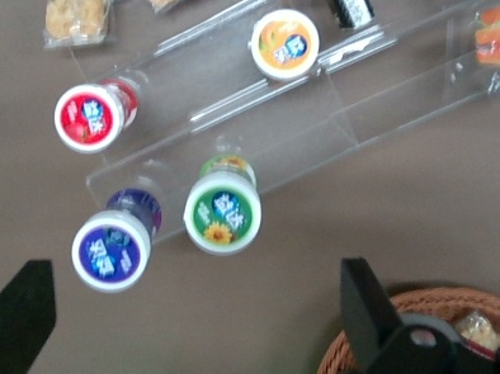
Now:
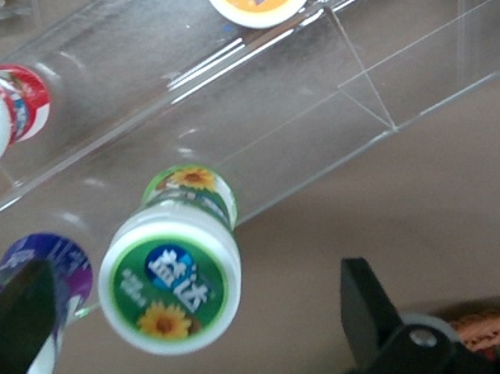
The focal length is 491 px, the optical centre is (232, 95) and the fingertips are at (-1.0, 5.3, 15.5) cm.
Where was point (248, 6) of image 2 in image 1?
[276, 65]
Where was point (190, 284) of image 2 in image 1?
[235, 213]
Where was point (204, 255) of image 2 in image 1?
[244, 199]
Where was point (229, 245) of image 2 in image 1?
[256, 196]
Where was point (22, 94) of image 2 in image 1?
[126, 100]
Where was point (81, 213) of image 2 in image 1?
[157, 180]
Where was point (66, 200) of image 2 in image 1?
[147, 171]
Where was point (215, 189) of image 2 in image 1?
[246, 169]
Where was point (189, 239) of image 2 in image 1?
[237, 189]
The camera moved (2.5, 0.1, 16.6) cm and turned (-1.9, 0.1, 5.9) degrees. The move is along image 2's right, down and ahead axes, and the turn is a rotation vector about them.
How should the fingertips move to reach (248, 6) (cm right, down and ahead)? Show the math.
In image 1: (276, 65)
Lens distortion: small
Corrected for the turn = (276, 65) rotated by (1.9, -0.1, -5.9) degrees = (271, 44)
Disparity in y = 44 - 6 = 38 px
Pixels from centre = 44 - 95 = -51 px
Depth = (focal length * move down - pixels from centre * move ahead) / disparity = (491 * 0.1 - (-51) * 16.6) / 38 = (49.1 - (-846.6)) / 38 = 895.7 / 38 = 23.6 cm
Right of the camera = (x - centre x) * depth / focal length = (248 - 232) * 23.6 / 491 = 0.8 cm
Down from the camera = (y - centre y) * depth / focal length = (6 - 95) * 23.6 / 491 = -4.3 cm
From the fingertips = (right, down, depth) - fingertips = (0.8, -4.3, 23.6) - (-1.0, 5.3, 15.5) = (1.8, -9.6, 8.1) cm
If I closed now, would that point be between the fingertips? no
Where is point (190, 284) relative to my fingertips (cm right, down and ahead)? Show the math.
In image 1: (235, 213)
Lens distortion: small
Corrected for the turn = (235, 213) rotated by (1.9, -0.1, -5.9) degrees = (245, 195)
Disparity in y = 195 - 284 = -89 px
Pixels from centre = 195 - 95 = 100 px
Depth = (focal length * move down - pixels from centre * move ahead) / disparity = (491 * 0.1 - 100 * 16.6) / (-89) = (49.1 - 1660) / (-89) = -1610.9 / (-89) = 18.1 cm
Right of the camera = (x - centre x) * depth / focal length = (190 - 232) * 18.1 / 491 = -1.5 cm
Down from the camera = (y - centre y) * depth / focal length = (284 - 95) * 18.1 / 491 = 7.0 cm
From the fingertips = (right, down, depth) - fingertips = (-1.5, 7.0, 18.1) - (-1.0, 5.3, 15.5) = (-0.5, 1.7, 2.6) cm
If I closed now, would that point be between the fingertips? no
